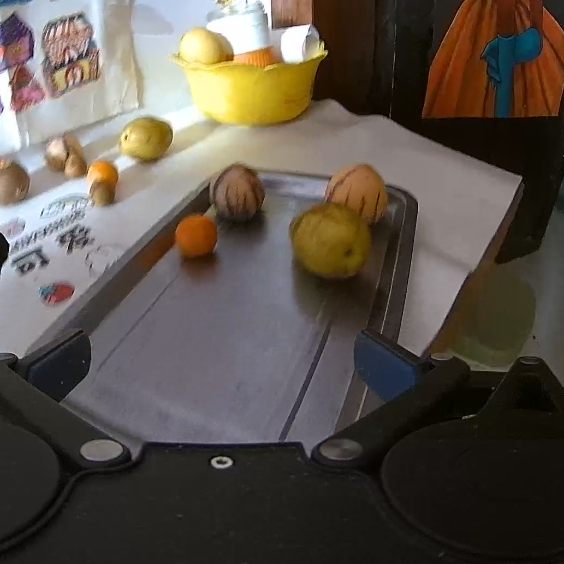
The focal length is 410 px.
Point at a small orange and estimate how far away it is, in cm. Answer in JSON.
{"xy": [197, 231], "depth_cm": 30.9}
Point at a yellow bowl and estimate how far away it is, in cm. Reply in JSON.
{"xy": [237, 93], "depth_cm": 48.2}
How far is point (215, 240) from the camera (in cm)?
31.5
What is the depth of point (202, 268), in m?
0.307
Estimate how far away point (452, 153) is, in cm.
45.1
